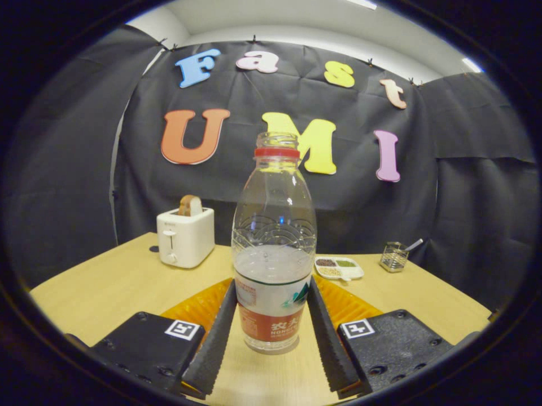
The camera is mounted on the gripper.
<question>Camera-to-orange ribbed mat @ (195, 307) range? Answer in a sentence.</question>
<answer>The camera sees the orange ribbed mat @ (195, 307) at a depth of 0.087 metres.</answer>
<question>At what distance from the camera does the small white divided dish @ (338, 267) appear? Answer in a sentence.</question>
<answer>The camera depth at the small white divided dish @ (338, 267) is 0.537 metres.</answer>
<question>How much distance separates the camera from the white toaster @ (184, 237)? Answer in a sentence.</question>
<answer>The image puts the white toaster @ (184, 237) at a depth of 0.435 metres.</answer>
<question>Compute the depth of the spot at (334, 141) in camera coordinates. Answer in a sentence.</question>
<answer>Measured from the camera, the spot at (334, 141) is 0.775 metres away.</answer>
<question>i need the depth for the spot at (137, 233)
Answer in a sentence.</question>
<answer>From where the picture was taken, the spot at (137, 233) is about 0.718 metres away.</answer>
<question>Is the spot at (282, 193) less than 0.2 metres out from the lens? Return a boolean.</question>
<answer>true</answer>
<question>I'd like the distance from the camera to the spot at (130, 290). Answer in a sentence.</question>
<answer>The camera is separated from the spot at (130, 290) by 0.285 metres.</answer>
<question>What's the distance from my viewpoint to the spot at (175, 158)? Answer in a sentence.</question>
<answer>The spot at (175, 158) lies at roughly 0.706 metres from the camera.</answer>
